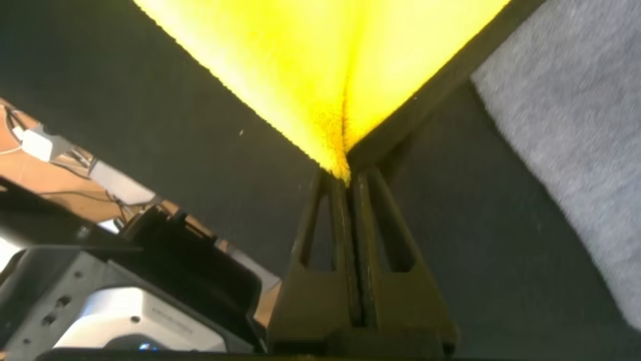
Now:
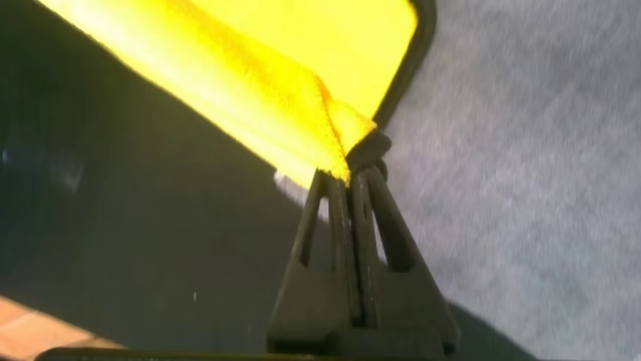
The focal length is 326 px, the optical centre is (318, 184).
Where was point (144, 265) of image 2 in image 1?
[183, 73]
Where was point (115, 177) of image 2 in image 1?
out of view
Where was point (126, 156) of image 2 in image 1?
out of view
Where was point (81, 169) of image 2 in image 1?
out of view
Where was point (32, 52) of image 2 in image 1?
out of view
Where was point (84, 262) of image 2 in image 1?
[97, 50]
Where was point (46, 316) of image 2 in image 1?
[36, 118]
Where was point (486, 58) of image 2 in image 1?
out of view
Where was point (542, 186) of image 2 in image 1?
out of view
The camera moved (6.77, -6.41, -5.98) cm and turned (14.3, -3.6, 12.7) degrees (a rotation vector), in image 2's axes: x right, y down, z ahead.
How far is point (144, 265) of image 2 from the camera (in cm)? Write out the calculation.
Same point in image 1: (183, 73)
Lens distortion: small
With the camera's turn undone = (183, 73) rotated by (-14.3, 3.6, -12.7) degrees = (200, 187)
Parallax in y = 187 - 265 = -78 px
Pixels from centre = 187 - 184 = 3 px
Depth = (focal length × move down - pixels from centre × move ahead) / parallax = (326 × (-6.41) - 3 × (-5.98)) / (-78) = (-2089.66 - (-17.94)) / (-78) = -2071.72 / (-78) = 26.6 cm
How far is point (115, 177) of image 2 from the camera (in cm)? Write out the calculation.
Same point in image 1: out of view, so can't triangulate
Depth ≈ 24.6 cm
